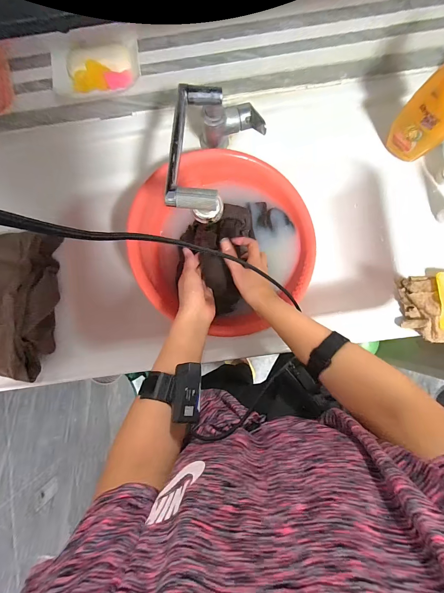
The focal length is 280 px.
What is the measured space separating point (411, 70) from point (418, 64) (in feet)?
0.041

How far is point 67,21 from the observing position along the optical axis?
1.292 feet

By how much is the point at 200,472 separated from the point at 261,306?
23.2cm

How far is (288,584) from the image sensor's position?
0.183 meters

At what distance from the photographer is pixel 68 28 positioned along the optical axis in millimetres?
400

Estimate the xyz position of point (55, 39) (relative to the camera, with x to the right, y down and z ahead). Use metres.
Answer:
(-0.238, -0.366, 0.405)

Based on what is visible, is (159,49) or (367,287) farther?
(367,287)

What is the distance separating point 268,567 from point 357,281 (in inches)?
23.69

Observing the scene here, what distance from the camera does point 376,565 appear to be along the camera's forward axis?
185 mm

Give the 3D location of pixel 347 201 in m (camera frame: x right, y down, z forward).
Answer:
(0.281, -0.212, 0.638)

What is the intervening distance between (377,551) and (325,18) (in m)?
0.645

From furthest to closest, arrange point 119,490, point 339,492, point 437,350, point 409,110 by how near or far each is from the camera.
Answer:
point 437,350 > point 409,110 > point 119,490 > point 339,492

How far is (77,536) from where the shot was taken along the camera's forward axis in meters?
0.251

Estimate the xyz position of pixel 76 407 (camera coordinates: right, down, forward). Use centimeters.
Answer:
(-60.7, 46.1, 118.4)

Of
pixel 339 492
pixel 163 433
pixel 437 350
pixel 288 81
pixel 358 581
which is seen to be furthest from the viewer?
pixel 437 350

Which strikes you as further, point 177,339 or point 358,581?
point 177,339

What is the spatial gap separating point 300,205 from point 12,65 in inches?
20.94

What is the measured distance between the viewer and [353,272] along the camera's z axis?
0.673m

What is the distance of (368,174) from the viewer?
585 mm

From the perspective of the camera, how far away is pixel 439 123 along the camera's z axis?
45.5 centimetres

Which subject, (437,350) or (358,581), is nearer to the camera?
(358,581)

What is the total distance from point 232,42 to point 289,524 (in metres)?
0.630

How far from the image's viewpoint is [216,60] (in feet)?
1.560
